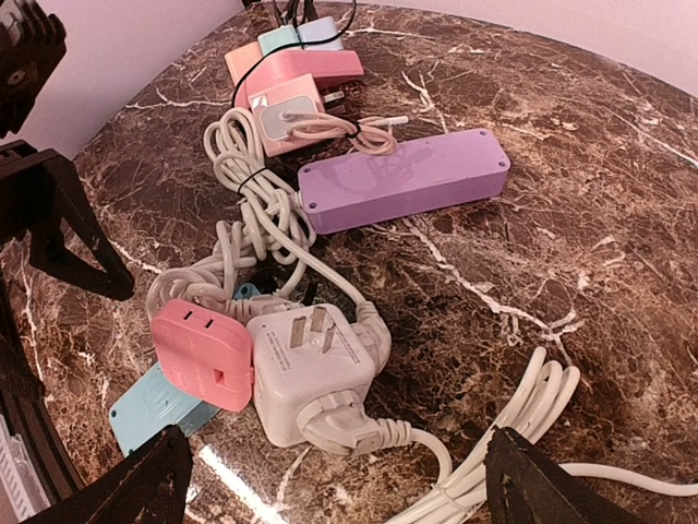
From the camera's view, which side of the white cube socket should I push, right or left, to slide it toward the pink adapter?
right
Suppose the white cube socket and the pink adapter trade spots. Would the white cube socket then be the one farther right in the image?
no
